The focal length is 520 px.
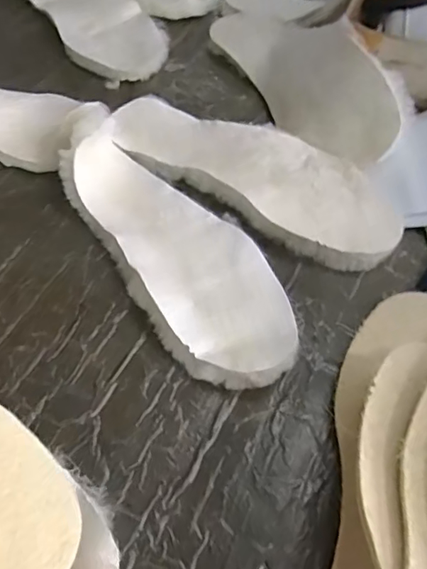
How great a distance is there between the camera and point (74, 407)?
33.2 centimetres

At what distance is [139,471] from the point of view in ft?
1.012

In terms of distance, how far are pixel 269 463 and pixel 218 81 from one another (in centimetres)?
39.1

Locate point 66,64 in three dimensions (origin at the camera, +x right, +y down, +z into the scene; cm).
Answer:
(-16.0, -23.9, 55.1)

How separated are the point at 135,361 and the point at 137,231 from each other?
10.7 centimetres

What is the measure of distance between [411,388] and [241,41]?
42.7 cm

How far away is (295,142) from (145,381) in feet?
0.792

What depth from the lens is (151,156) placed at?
0.440 m

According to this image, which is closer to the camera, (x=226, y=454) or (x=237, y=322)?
(x=226, y=454)

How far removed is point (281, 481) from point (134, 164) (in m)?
0.283

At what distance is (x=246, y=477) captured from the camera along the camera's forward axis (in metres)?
0.306

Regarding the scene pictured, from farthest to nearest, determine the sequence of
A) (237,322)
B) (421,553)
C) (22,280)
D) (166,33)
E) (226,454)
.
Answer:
(166,33) → (22,280) → (237,322) → (226,454) → (421,553)

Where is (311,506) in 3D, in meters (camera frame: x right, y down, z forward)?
(0.055, 0.126, 0.296)

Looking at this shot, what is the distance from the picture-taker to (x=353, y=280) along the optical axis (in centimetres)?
38.6

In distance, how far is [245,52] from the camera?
0.545m

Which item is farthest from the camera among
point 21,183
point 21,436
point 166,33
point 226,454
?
point 166,33

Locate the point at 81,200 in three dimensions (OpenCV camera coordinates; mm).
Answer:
(-106, -67, 410)

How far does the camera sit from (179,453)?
0.316 meters

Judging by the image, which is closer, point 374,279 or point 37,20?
point 374,279

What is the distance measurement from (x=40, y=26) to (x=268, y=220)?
40.0 centimetres

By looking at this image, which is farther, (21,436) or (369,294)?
(369,294)

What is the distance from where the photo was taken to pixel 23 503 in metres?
0.234

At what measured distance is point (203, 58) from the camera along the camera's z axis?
21.96 inches
